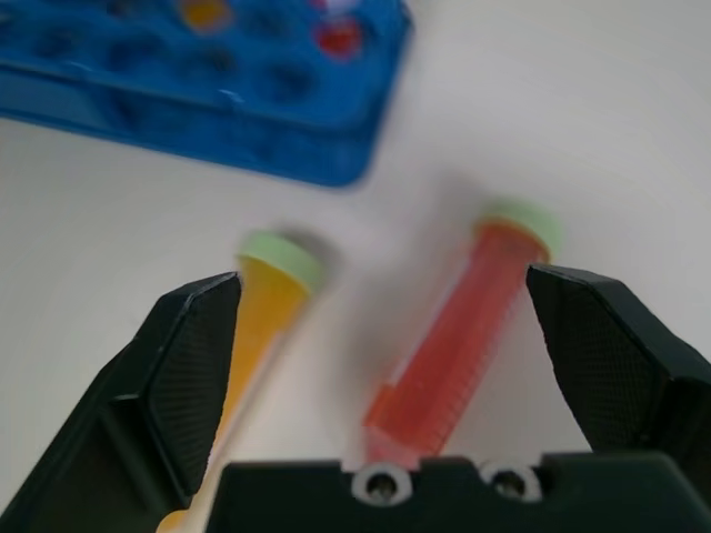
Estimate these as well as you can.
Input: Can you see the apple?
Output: no
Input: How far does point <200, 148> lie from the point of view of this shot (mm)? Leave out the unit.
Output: 216
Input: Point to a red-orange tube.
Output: <462, 334>
